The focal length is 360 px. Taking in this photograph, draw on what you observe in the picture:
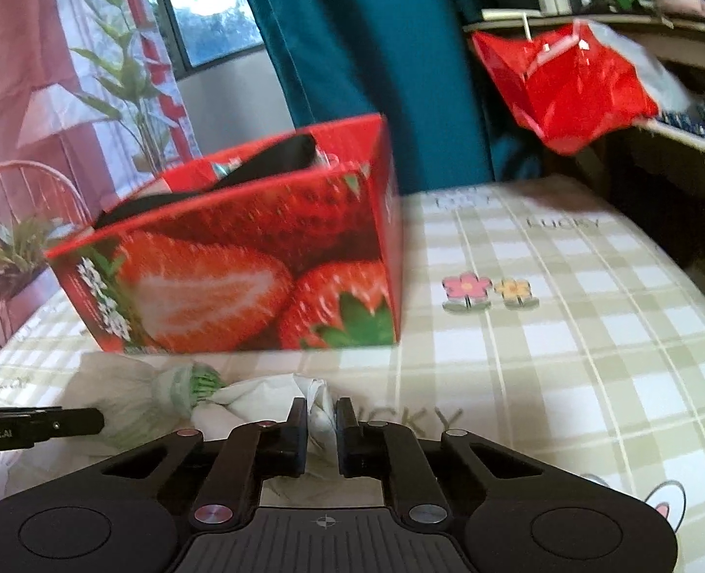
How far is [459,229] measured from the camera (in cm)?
38.2

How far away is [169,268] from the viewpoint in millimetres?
234

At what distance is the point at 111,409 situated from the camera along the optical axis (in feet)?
0.620

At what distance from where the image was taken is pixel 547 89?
26.2cm

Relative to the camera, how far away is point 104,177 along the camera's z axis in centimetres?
68.7

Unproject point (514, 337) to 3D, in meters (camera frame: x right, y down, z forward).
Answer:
(0.111, 0.033, 0.230)

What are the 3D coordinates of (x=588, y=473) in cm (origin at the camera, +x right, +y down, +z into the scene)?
(12.2, 8.9, 13.8)

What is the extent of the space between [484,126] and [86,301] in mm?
534

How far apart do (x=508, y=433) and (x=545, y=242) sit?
0.729 ft

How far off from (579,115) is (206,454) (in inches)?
13.59

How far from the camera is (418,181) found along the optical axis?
543mm

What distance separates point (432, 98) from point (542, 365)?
0.394 m

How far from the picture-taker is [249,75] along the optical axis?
1712 millimetres

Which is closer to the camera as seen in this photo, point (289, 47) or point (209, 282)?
point (209, 282)

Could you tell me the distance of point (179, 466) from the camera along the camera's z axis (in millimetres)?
65

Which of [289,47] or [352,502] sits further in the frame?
[289,47]

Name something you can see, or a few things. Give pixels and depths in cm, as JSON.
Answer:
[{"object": "red bag", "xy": [568, 83], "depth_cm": 24.6}]

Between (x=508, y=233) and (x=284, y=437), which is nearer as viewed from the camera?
(x=284, y=437)
